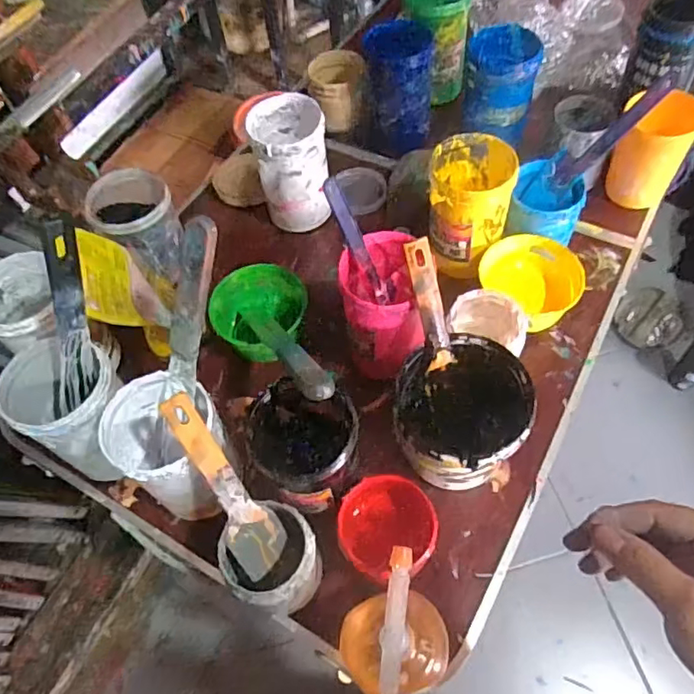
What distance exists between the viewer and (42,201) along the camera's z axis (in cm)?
79.0

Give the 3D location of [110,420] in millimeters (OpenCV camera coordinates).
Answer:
(-210, 65, 499)

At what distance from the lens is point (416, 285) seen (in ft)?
1.681

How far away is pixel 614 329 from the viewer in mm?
1436

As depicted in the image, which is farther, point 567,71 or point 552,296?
point 567,71

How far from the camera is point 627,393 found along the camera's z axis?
1.396m

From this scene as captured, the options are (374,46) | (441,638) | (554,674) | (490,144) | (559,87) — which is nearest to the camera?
(441,638)

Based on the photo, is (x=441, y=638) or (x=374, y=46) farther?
(x=374, y=46)

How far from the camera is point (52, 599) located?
109.2cm

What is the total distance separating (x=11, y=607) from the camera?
3.361 ft

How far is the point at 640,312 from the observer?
1444 mm

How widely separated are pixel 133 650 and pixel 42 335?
0.884 metres

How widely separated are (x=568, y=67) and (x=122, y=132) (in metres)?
1.417

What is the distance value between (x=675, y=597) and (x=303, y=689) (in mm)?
1047

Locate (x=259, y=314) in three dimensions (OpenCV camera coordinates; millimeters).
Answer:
(-108, -40, 696)

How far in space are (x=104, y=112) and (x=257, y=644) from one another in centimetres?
154.6

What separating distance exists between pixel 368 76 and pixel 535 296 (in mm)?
386

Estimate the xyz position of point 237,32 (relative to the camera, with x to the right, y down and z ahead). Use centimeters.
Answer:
(-32.3, -92.6, 165.6)

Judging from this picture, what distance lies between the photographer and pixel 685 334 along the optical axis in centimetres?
141.4

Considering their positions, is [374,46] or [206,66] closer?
[374,46]

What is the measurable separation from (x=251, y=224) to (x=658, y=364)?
109.8 cm

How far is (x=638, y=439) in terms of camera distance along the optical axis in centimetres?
137.1

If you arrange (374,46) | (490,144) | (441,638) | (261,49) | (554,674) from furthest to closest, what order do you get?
1. (261,49)
2. (554,674)
3. (374,46)
4. (490,144)
5. (441,638)
